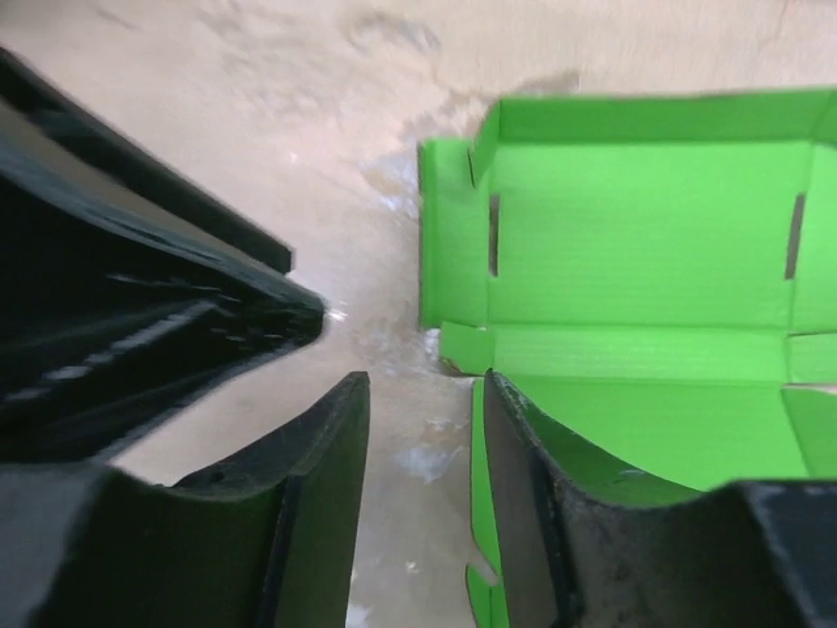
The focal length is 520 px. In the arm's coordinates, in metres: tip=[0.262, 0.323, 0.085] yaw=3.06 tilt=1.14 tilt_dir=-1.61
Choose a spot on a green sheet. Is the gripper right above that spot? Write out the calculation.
Green sheet: pixel (629, 255)
Spot straight below the gripper: (443, 408)
Offset right in the image ≈ 0.081 m
Offset up in the image ≈ 0.061 m
Image right, in the arm's axes = (cos(yaw), sin(yaw)) = (cos(3.06), sin(3.06)) = (-0.997, 0.082)
Image up, in the arm's axes = (-sin(yaw), cos(yaw)) = (-0.082, -0.997)
Move = offset right * image right + offset up * image up = 0.081 * (-0.997, 0.082) + 0.061 * (-0.082, -0.997) = (-0.086, -0.054) m
Goal = tip + move = (0.262, 0.323) + (-0.086, -0.054) = (0.176, 0.269) m
Length of the move = sqrt((-0.086)^2 + (-0.054)^2) = 0.102 m
Lined up (within 0.02 m)? 0.102 >= 0.02, so no
